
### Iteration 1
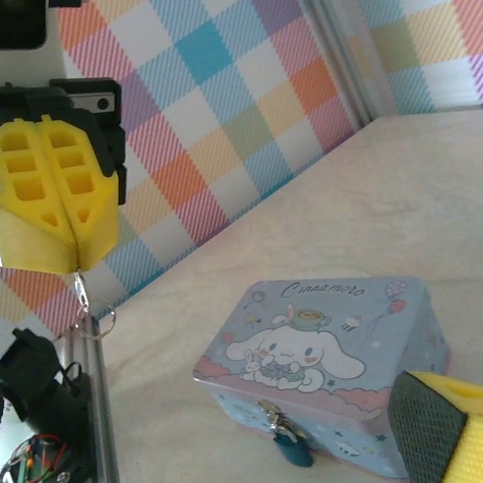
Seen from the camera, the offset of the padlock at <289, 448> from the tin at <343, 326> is 4 centimeters left, 10 centimeters down and 0 centimeters forward.

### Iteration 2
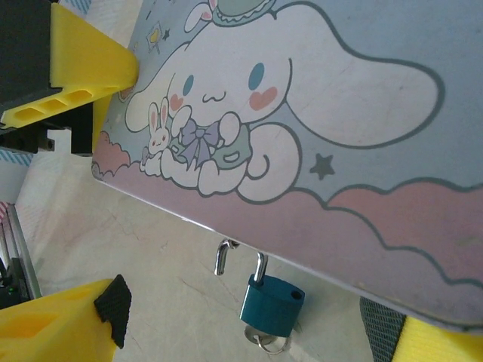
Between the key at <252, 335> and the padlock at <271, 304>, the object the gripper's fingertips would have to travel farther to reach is the key.
